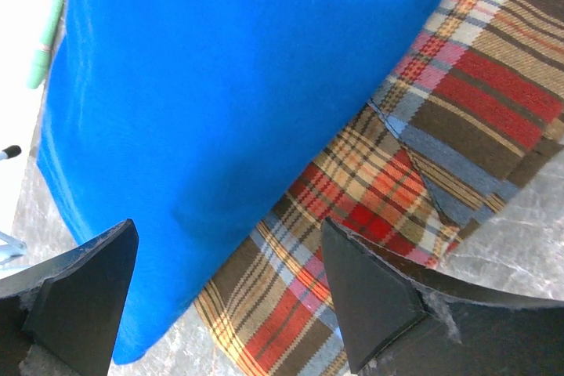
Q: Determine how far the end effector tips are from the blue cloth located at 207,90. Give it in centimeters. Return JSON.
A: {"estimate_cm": 6.4}
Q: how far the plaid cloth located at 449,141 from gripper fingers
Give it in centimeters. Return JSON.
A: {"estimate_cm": 9.2}
